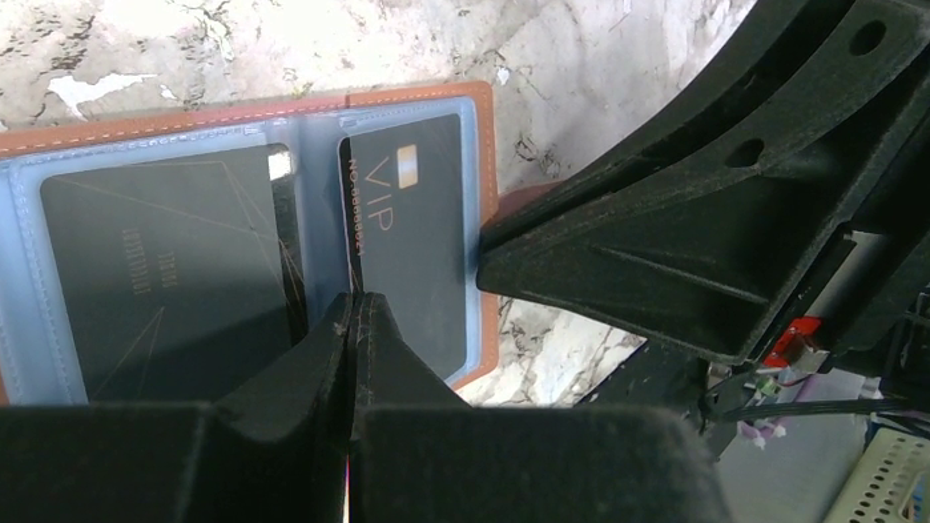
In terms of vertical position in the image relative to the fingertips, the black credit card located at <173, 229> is further up.
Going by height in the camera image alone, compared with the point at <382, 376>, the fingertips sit higher.
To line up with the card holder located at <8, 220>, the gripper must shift left.
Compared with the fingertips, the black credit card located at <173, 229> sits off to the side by 0.039 m left.
